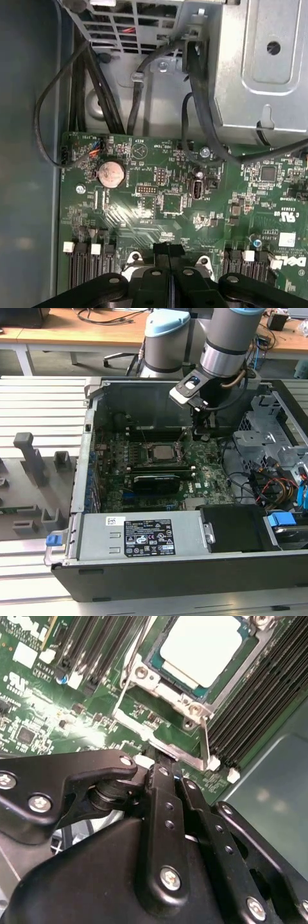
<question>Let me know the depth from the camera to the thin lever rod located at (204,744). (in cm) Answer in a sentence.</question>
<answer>The thin lever rod located at (204,744) sits 19.4 cm from the camera.</answer>
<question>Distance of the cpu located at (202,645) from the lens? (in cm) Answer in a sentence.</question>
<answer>The camera is separated from the cpu located at (202,645) by 16.6 cm.</answer>
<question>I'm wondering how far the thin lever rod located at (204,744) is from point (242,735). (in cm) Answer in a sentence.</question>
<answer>Point (242,735) and the thin lever rod located at (204,744) are 3.4 cm apart.</answer>
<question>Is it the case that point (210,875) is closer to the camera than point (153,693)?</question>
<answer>Yes</answer>
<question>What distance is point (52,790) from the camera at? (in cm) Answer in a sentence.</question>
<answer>The range from the camera to point (52,790) is 7.4 cm.</answer>
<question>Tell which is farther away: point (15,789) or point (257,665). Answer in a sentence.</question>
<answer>Of point (15,789) and point (257,665), the one with the larger depth is point (257,665).</answer>
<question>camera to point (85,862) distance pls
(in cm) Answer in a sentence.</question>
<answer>From where the picture was taken, point (85,862) is about 6.2 cm away.</answer>
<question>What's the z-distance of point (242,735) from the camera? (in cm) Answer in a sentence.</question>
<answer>The photo places point (242,735) at a depth of 20.3 cm.</answer>
